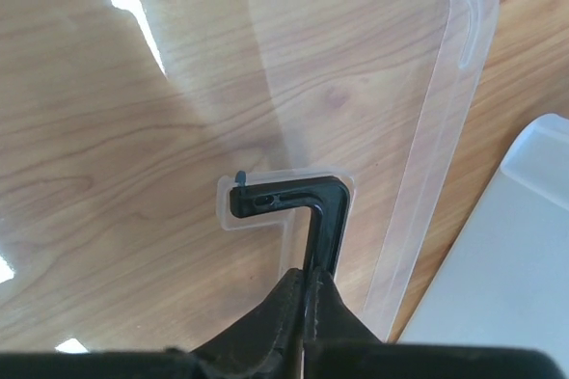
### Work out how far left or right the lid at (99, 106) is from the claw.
About 5.0 cm to the left, I think.

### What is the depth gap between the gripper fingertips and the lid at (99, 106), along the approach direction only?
I'd say 0.9 cm.

